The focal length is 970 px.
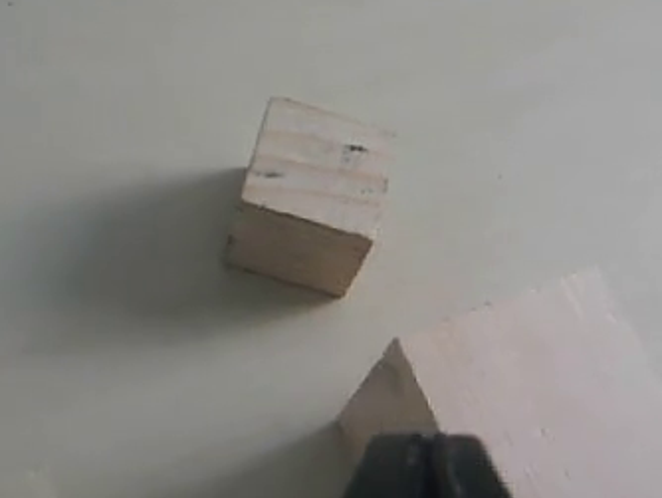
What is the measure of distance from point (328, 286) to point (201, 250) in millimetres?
51

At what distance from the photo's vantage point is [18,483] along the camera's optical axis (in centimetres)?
29.3

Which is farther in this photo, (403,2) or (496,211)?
(403,2)

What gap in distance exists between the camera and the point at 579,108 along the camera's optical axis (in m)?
0.465

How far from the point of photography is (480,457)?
10.9 centimetres

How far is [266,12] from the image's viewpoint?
44.6 cm

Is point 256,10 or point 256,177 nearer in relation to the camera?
point 256,177

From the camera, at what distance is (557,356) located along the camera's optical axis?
0.303 metres

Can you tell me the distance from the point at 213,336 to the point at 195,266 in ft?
0.096

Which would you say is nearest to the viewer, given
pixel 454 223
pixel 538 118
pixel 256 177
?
pixel 256 177

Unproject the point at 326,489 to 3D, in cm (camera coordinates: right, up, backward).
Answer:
(-0.2, -8.5, -34.9)

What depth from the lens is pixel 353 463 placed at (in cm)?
35.5

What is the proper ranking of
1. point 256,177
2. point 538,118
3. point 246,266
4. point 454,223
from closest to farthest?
point 256,177 < point 246,266 < point 454,223 < point 538,118

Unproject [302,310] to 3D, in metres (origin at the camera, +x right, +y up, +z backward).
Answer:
(-0.011, -0.024, -0.380)

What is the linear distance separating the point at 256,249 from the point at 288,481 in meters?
0.085

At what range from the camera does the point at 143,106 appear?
408 mm

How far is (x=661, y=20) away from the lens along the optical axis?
508 millimetres

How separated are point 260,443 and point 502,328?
0.103 metres

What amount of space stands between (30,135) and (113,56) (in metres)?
0.051

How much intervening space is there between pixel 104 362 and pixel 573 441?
16.7cm

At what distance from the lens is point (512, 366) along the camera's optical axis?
298 millimetres

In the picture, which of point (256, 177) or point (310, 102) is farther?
point (310, 102)

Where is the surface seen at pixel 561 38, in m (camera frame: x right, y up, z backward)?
(0.116, 0.106, -0.484)
